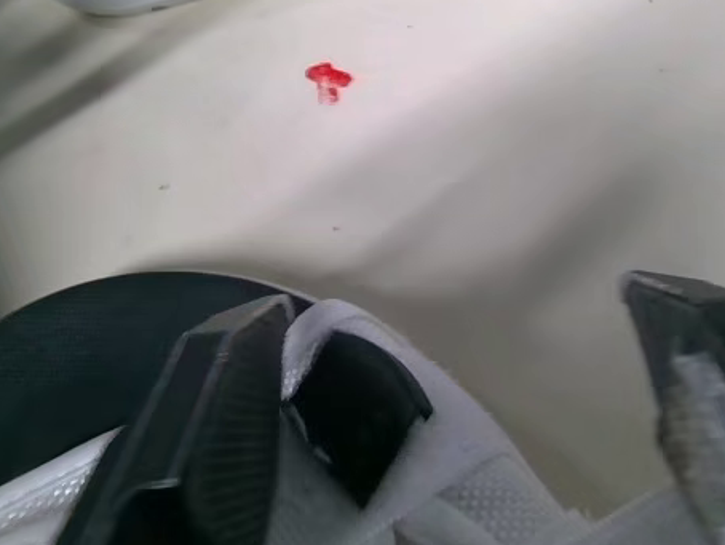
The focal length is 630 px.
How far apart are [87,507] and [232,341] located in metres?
0.025

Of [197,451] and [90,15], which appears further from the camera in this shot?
[90,15]

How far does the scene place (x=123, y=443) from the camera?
6.7 cm

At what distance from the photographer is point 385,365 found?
0.344 ft

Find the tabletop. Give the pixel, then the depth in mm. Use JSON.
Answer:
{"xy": [582, 114], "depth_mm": 140}

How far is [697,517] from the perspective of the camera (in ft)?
0.241

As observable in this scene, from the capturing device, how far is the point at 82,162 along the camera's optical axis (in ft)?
0.535

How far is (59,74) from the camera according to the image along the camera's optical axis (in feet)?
0.581

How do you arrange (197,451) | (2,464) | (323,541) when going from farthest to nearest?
(2,464) → (323,541) → (197,451)

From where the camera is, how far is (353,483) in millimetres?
98

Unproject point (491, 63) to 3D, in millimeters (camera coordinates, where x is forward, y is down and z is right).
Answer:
(150, -51, 31)

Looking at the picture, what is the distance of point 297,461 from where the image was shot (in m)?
0.098

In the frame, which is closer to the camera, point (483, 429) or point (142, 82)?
point (483, 429)

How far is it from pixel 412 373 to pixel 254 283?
45 mm

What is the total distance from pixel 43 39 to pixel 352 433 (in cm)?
15.4

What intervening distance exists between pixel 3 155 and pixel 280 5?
0.083 metres

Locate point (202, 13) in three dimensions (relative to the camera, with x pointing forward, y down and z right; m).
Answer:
(0.174, -0.071, -0.044)

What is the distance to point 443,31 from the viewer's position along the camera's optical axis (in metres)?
0.156
